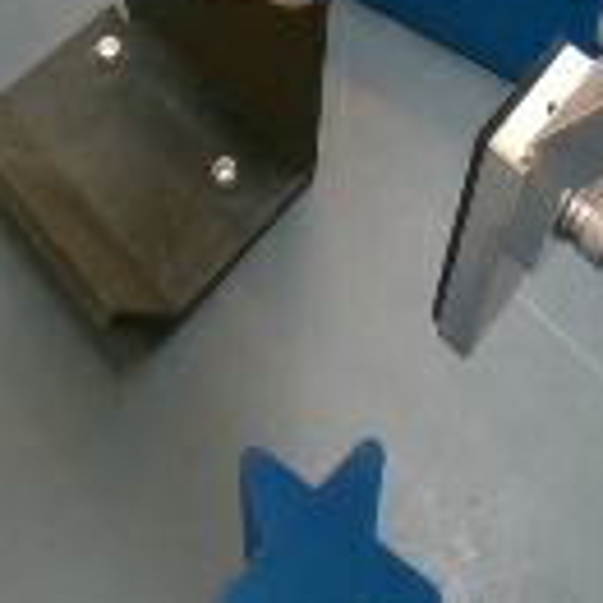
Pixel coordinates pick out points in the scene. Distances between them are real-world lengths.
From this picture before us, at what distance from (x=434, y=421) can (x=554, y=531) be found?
0.047m

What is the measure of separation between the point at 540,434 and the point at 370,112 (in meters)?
0.127

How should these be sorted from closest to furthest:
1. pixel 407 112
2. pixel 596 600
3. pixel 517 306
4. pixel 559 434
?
pixel 596 600
pixel 559 434
pixel 517 306
pixel 407 112

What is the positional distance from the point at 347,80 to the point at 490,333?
0.363 ft

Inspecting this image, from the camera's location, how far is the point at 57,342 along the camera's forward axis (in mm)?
265

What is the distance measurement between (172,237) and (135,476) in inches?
2.84

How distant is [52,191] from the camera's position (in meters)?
0.267

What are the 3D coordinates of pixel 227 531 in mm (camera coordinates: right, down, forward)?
(-25, 57, 241)

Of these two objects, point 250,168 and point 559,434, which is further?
point 250,168

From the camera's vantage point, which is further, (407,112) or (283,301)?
(407,112)

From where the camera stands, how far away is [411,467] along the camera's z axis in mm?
253

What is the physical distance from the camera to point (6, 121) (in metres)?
0.287

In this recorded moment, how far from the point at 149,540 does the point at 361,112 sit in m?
0.166

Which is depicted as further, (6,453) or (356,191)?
(356,191)

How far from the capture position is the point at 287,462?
25.2 centimetres

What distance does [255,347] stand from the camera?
26.9 cm

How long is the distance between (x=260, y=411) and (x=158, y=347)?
4.3cm

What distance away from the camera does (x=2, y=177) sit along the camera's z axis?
248 millimetres

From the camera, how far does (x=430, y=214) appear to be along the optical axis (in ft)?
0.980

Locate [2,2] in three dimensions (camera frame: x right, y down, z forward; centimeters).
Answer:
(-14.6, -11.0, 33.8)

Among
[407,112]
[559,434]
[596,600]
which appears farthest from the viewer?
[407,112]

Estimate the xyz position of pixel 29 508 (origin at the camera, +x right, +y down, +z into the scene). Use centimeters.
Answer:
(-9.2, 5.2, 23.9)

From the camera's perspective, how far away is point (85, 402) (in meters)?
0.256
